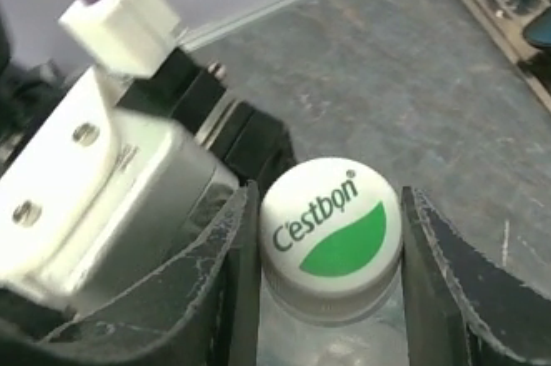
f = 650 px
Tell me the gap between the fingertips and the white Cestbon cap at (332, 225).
1.5 centimeters
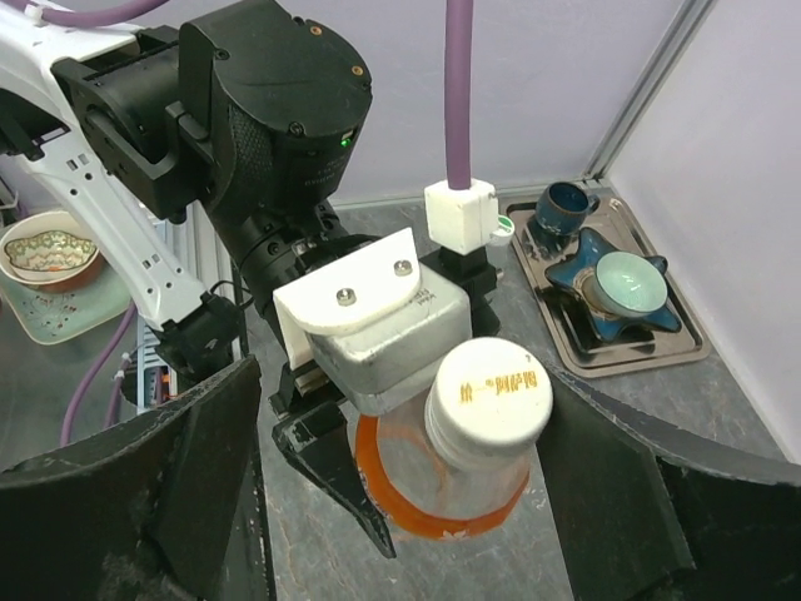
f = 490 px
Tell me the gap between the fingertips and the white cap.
4.2 centimeters
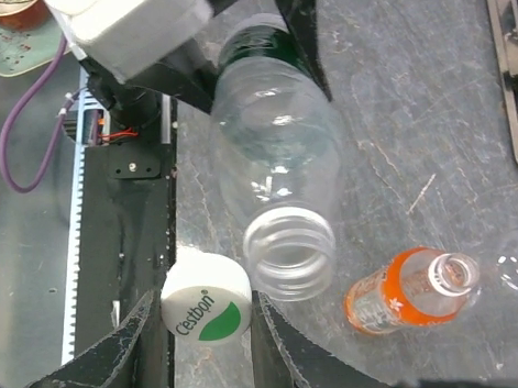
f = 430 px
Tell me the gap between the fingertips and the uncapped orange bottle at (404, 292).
23.9 centimeters
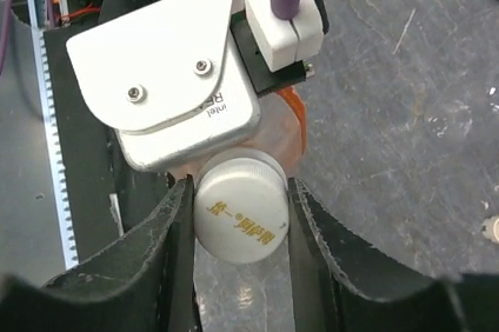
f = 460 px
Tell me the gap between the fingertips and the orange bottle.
3.8 centimeters
